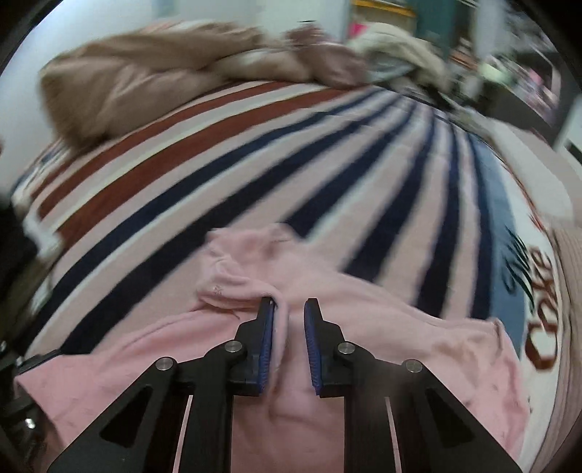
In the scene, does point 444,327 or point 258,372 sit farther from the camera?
point 444,327

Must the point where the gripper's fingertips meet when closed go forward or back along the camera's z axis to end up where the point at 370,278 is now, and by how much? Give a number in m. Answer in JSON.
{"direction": "forward", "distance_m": 0.046}

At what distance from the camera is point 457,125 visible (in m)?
0.517

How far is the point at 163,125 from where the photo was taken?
35.8cm

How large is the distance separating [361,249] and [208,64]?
27.15 inches

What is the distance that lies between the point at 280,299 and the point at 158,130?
42.2 centimetres

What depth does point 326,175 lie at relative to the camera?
0.260m

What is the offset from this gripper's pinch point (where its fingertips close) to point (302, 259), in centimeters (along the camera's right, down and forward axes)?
(1.2, -2.7, 4.8)

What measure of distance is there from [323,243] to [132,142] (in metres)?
0.403

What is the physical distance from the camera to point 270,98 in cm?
45.6

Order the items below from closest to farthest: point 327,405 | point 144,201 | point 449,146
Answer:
point 327,405
point 144,201
point 449,146

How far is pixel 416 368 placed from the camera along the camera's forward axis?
0.061 m

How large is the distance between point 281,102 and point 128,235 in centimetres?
43.4

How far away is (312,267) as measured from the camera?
0.174 m

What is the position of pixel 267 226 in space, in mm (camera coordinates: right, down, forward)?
(-16, -19, 205)

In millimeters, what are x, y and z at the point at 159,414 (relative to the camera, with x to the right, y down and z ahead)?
(-34, 46, 41)

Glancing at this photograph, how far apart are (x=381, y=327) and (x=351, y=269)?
58 mm

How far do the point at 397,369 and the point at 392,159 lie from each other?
12.73 inches

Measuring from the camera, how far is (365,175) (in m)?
0.267

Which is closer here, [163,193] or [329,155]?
[163,193]

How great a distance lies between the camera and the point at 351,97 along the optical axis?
0.512m

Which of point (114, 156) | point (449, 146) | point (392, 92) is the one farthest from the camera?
point (392, 92)

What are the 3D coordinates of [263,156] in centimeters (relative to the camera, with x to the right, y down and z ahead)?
(-2.9, -12.2, 28.1)

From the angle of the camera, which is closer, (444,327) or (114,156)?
(444,327)

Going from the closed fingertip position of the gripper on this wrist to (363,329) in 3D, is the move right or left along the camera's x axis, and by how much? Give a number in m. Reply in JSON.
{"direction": "right", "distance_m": 0.051}

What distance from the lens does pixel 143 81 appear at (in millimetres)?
309

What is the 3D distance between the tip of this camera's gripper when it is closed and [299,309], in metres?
0.016
